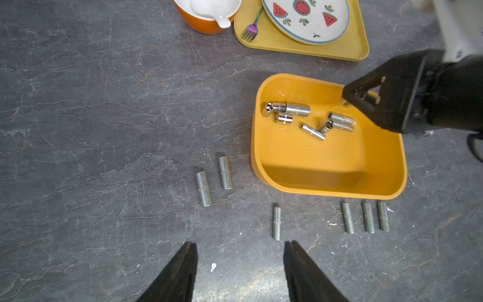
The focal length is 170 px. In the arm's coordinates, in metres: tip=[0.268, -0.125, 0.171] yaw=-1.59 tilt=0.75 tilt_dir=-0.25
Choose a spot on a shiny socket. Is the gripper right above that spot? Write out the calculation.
Shiny socket: at (307, 129)
Going straight down, the gripper lands at: (216, 217)
Error right in the image ~ 0.156 m
Error up in the image ~ 0.139 m
Image right, in the arm's axes = (cos(yaw), sin(yaw)) = (cos(-1.59), sin(-1.59)) = (-0.019, -1.000)
Image up, in the arm's axes = (-sin(yaw), cos(yaw)) = (1.000, -0.019)
Move = error right * image right + error up * image up = 0.156 * (-0.019, -1.000) + 0.139 * (1.000, -0.019) = (0.136, -0.159) m
Target = tip + move = (0.268, -0.125) + (0.136, -0.159) = (0.404, -0.284) m
Length of the move = sqrt(0.136**2 + (-0.159)**2) = 0.209 m
Lined up (within 0.02 m)? 0.209 >= 0.02, so no
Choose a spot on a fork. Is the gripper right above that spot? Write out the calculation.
Fork: at (250, 33)
Going straight down, the gripper lands at: (216, 217)
Error right in the image ~ 0.055 m
Error up in the image ~ 0.320 m
Image right, in the arm's axes = (cos(yaw), sin(yaw)) = (cos(-1.59), sin(-1.59)) = (-0.019, -1.000)
Image up, in the arm's axes = (-sin(yaw), cos(yaw)) = (1.000, -0.019)
Move = error right * image right + error up * image up = 0.055 * (-0.019, -1.000) + 0.320 * (1.000, -0.019) = (0.319, -0.061) m
Target = tip + move = (0.268, -0.125) + (0.319, -0.061) = (0.587, -0.186) m
Length of the move = sqrt(0.319**2 + (-0.061)**2) = 0.325 m
Lined up (within 0.02 m)? 0.325 >= 0.02, so no
